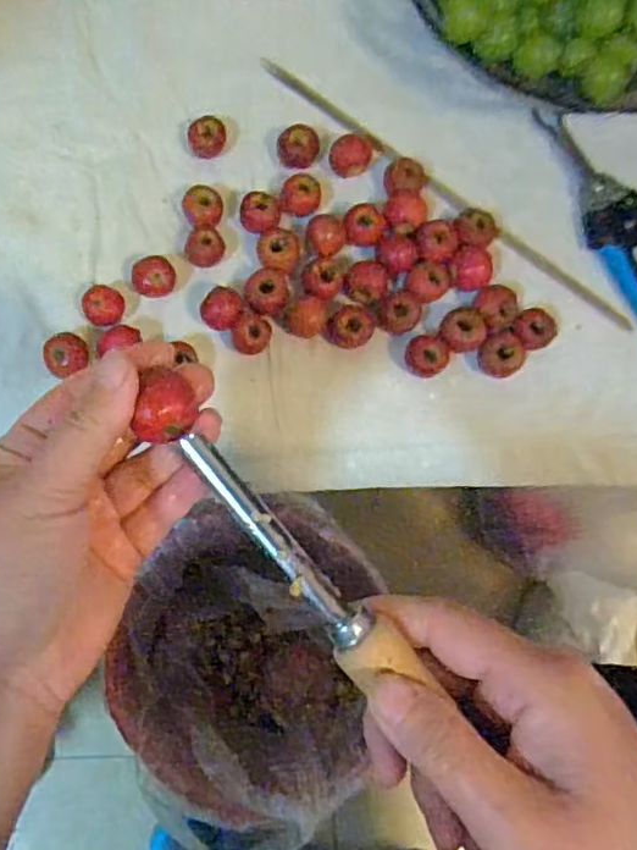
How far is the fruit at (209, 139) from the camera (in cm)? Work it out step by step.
Opposite edges: (207, 115), (207, 159)
True size: about 2.9 cm
Apparent size = 159 - 115 = 44 px
Focal length: about 700 px
Depth = focal length * true size / apparent size = 700 * 2.9 / 44 = 46.1 cm
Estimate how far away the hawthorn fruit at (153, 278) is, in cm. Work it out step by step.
Opposite edges: (130, 276), (176, 276)
True size: about 2.8 cm
Apparent size = 176 - 130 = 46 px
Depth = focal length * true size / apparent size = 700 * 2.8 / 46 = 42.6 cm
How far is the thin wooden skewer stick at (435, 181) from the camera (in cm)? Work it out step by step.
Opposite edges: (263, 60), (631, 326)
True size: about 29.4 cm
Apparent size = sqrt((631 - 263)^2 + (326 - 60)^2) = 454 px
Depth = focal length * true size / apparent size = 700 * 29.4 / 454 = 45.3 cm
